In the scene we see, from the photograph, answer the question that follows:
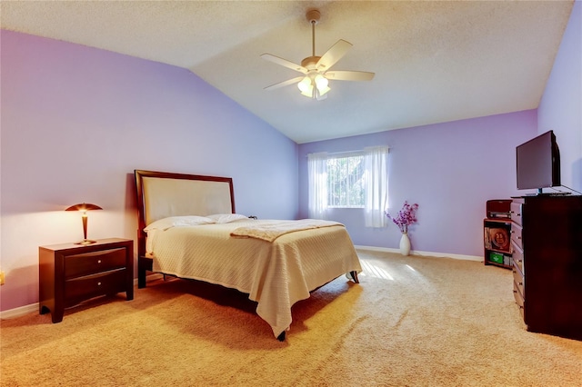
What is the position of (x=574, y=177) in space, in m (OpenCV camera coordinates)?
(2.65, -0.15, 2.54)

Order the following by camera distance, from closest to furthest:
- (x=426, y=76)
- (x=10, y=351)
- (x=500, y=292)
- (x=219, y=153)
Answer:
(x=10, y=351)
(x=500, y=292)
(x=426, y=76)
(x=219, y=153)

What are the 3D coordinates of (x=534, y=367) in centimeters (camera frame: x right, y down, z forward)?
(150, 108, 168)

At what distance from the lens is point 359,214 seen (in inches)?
224

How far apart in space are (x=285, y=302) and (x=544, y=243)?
6.60 feet

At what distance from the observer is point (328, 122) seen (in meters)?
5.21

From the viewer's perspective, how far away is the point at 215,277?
8.50 ft

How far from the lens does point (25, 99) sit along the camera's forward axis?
264 centimetres

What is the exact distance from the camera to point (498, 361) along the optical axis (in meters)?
1.75

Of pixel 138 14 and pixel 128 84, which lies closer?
pixel 138 14

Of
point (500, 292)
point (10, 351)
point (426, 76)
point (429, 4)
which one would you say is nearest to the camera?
point (10, 351)

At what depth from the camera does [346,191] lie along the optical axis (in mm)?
5824

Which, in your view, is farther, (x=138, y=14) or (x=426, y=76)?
(x=426, y=76)

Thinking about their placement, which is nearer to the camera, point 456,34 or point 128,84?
point 456,34

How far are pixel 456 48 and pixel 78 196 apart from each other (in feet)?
14.8

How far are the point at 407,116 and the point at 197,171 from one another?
368cm

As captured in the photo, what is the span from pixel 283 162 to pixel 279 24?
332cm

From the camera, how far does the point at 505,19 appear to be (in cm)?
261

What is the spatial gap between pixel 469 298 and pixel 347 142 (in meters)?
3.76

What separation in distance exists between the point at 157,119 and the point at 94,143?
887 mm

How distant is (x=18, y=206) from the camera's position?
257 centimetres

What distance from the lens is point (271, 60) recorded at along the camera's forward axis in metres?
2.55

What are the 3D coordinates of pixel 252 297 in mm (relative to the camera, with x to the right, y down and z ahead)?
(-314, 847, 2209)
